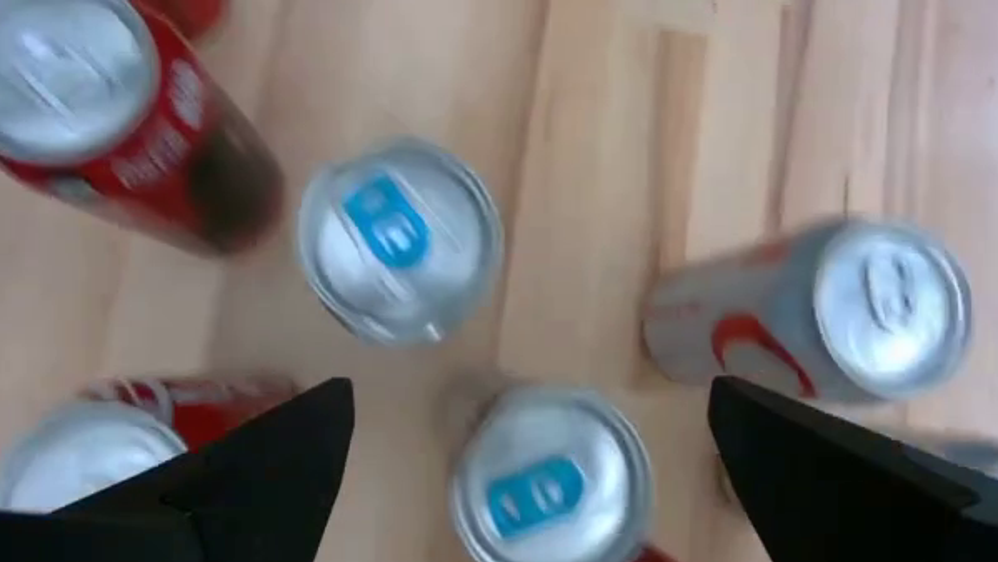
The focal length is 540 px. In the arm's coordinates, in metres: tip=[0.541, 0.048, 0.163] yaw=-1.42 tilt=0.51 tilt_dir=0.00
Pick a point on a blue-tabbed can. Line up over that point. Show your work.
Blue-tabbed can: at (550, 489)
Where the gripper would land: (517, 392)
Offset right in the image ≈ 0.009 m
Offset up in the image ≈ -0.024 m
Image right, in the arm's axes = (cos(yaw), sin(yaw)) = (cos(-1.42), sin(-1.42)) = (0.150, -0.989)
Image up, in the arm's axes = (-sin(yaw), cos(yaw)) = (0.989, 0.150)
Move = offset right × image right + offset up × image up = 0.009 × (0.150, -0.989) + (-0.024) × (0.989, 0.150) = (-0.022, -0.013) m
Target = tip + move = (0.541, 0.048) + (-0.022, -0.013) = (0.519, 0.035) m
Distance to move = √((-0.022)² + (-0.013)²) = 0.026 m
Already lined up (within 0.02 m)? 0.026 ≥ 0.02, so no
